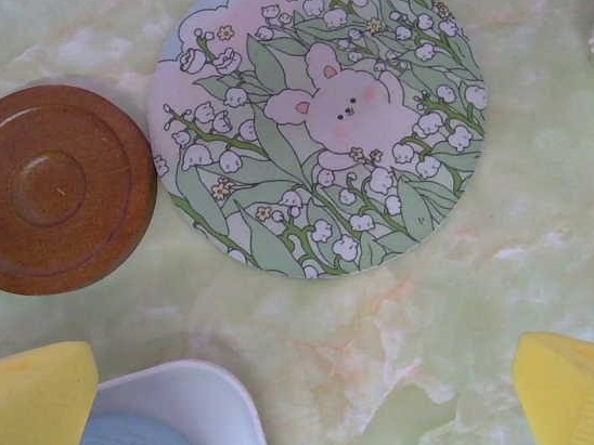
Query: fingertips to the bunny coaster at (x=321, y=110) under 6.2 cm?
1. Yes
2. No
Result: 2
